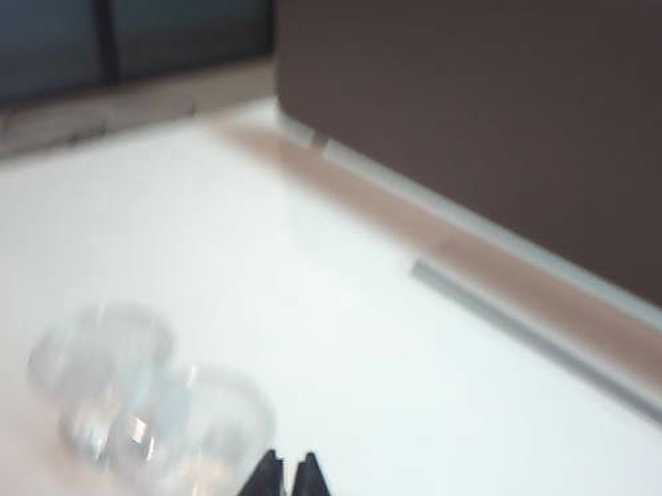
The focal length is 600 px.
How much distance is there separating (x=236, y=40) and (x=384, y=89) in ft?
7.842

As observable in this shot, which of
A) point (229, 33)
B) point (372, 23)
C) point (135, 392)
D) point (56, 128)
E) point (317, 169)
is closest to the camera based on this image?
point (135, 392)

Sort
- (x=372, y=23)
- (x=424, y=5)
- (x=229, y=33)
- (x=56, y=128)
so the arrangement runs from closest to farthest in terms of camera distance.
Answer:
1. (x=424, y=5)
2. (x=372, y=23)
3. (x=56, y=128)
4. (x=229, y=33)

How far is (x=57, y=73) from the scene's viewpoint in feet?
8.113

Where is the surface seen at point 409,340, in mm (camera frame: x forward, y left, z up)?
(625, -82, -96)

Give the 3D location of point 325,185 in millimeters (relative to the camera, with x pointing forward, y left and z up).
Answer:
(897, 9, 93)

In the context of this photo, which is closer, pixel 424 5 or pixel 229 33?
pixel 424 5

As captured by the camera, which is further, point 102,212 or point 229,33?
point 229,33

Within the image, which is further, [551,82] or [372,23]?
[372,23]

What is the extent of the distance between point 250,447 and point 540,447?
11.33 inches

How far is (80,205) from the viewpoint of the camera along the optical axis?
0.804 m

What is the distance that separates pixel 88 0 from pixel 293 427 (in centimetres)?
242.0

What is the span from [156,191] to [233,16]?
231.7 cm

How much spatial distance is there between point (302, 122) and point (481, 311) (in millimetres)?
451

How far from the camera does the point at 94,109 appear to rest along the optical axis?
2.501 m

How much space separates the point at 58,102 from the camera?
253.3 centimetres

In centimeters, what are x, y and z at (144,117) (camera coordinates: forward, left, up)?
(247.1, 75.5, 53.3)

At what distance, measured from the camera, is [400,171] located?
85.2 centimetres

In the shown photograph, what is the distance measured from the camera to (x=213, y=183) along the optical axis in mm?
878

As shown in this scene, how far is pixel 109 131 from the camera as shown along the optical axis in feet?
7.707

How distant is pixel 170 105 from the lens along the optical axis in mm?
2594

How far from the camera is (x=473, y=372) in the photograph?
1.939 feet

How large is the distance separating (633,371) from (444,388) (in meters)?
0.202
